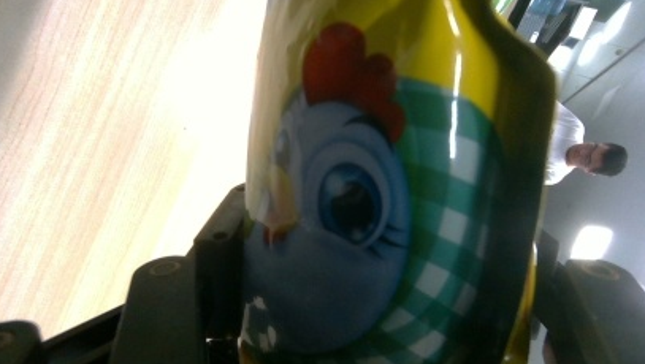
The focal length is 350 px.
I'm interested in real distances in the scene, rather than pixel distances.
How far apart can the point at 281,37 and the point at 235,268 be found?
5.2cm

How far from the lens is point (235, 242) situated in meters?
0.081

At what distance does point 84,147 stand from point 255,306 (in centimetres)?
15.5

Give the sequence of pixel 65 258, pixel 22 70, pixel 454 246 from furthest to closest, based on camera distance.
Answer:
1. pixel 65 258
2. pixel 22 70
3. pixel 454 246

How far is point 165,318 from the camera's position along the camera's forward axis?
0.059 metres

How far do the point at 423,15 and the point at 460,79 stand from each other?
0.012 metres

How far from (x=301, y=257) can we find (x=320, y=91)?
1.26 inches

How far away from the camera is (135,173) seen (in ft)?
0.703

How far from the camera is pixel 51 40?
14.3cm

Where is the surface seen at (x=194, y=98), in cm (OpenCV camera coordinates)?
(-8.6, -5.6, 23.2)

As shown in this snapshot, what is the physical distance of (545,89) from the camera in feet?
0.181

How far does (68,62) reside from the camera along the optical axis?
0.153 meters

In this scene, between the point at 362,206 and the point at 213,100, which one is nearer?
the point at 362,206

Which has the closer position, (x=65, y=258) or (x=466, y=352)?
(x=466, y=352)

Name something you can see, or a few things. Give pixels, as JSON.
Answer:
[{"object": "person", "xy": [593, 159]}]

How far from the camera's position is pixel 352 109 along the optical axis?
60mm

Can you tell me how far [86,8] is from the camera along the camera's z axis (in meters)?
0.149

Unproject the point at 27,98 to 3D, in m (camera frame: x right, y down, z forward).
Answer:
(-0.125, -0.035, 0.146)
